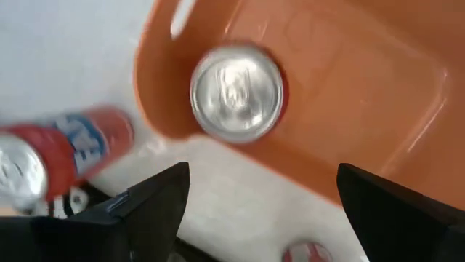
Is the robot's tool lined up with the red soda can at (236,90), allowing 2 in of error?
yes
